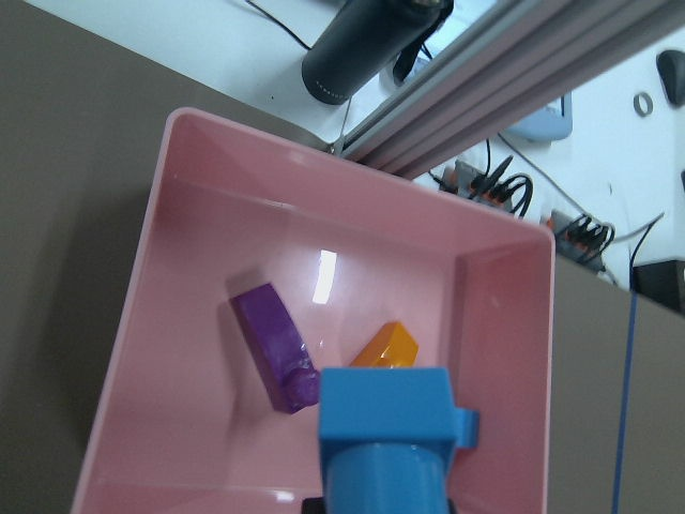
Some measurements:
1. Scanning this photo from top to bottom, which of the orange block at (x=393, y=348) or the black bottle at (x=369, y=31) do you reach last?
the orange block
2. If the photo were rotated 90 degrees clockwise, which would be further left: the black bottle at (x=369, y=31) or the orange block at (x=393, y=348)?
the orange block
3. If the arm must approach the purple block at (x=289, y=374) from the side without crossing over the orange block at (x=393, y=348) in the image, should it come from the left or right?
left
